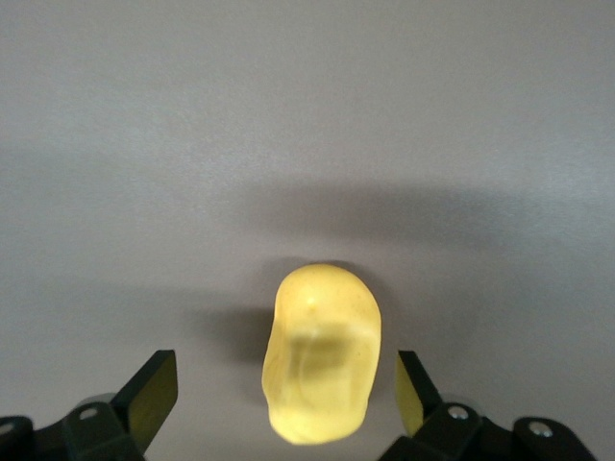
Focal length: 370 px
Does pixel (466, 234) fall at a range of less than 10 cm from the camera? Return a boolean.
False
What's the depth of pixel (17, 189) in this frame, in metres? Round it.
Somewhere near 0.20 m.
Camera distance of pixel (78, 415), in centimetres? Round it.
Roughly 10 cm.
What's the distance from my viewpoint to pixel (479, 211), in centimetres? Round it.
The camera is 19 cm from pixel (479, 211).
